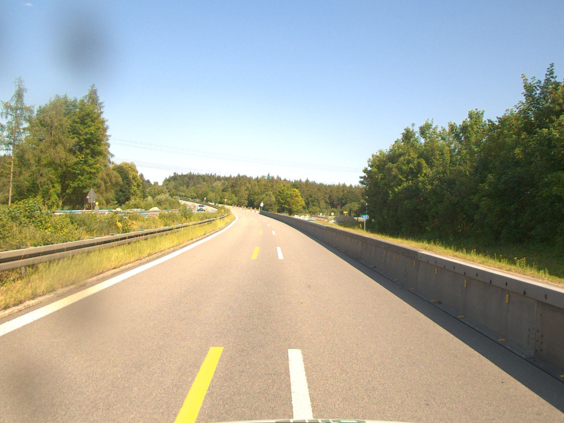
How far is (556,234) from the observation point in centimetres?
2601

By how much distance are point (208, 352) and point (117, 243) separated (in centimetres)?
1060

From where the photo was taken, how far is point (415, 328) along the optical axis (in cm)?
746

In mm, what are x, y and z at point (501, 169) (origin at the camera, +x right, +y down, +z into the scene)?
(11354, -2079, 29246)

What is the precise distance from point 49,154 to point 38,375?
52.5 m

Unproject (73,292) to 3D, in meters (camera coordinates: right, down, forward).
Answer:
(-3.83, 1.40, 10.49)

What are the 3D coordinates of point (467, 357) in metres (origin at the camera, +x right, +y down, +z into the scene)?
(1.97, 1.48, 6.00)

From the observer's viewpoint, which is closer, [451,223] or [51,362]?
[51,362]

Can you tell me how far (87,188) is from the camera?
5956cm

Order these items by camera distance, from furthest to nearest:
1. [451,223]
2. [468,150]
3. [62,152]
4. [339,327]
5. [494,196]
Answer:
[62,152]
[451,223]
[468,150]
[494,196]
[339,327]

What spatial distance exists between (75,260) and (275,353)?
7.43 meters

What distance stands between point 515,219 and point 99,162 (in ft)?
175

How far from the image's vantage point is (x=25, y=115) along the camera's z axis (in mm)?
47275

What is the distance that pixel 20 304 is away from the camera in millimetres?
8751

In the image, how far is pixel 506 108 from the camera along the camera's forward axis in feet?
93.9

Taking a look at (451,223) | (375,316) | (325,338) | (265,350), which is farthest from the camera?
(451,223)

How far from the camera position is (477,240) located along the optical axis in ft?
108

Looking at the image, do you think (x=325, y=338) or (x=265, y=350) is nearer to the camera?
(x=265, y=350)

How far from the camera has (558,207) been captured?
2212 centimetres

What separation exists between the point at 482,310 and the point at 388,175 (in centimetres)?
4869

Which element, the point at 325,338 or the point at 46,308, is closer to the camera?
the point at 325,338

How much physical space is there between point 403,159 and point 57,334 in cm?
4441

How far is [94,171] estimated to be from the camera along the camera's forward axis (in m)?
60.1
